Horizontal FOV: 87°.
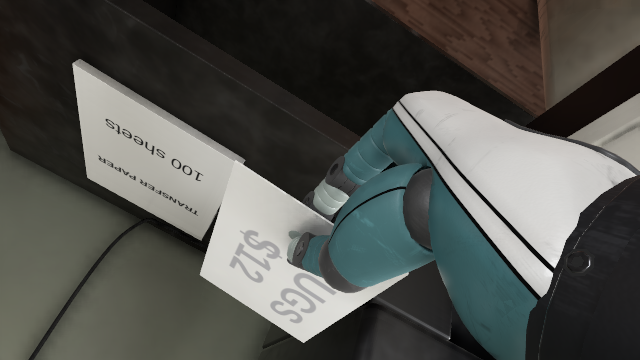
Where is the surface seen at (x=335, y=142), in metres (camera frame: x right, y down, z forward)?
(0.016, -0.039, 0.354)

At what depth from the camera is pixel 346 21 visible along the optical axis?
0.735m

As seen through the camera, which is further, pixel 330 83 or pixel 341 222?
pixel 330 83

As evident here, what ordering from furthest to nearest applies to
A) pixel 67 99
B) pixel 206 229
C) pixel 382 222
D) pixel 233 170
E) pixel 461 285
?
pixel 206 229, pixel 67 99, pixel 233 170, pixel 382 222, pixel 461 285

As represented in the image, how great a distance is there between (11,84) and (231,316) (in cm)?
49.6

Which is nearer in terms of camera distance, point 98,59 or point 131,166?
point 98,59

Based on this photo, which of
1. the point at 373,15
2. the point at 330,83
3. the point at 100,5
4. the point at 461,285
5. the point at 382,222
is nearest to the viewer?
the point at 461,285

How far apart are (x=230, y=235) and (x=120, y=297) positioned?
49.2 centimetres

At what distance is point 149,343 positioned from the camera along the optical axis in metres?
0.563

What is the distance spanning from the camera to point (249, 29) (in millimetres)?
822

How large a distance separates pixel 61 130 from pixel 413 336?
1.841ft

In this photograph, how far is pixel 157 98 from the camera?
393mm

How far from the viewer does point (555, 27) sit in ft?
2.015

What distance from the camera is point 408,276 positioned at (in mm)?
355

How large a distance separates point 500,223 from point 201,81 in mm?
348

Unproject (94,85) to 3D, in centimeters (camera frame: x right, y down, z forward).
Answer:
(-26.1, -10.9, 39.3)

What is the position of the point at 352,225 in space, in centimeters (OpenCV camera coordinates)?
(1.0, 1.4, 10.1)

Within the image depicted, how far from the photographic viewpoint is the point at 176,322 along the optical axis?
594 millimetres

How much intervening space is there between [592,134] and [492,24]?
640mm

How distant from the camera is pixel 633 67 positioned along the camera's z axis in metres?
0.384

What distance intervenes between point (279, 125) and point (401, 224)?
289mm

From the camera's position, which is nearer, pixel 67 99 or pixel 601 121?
pixel 601 121

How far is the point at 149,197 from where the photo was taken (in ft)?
1.808
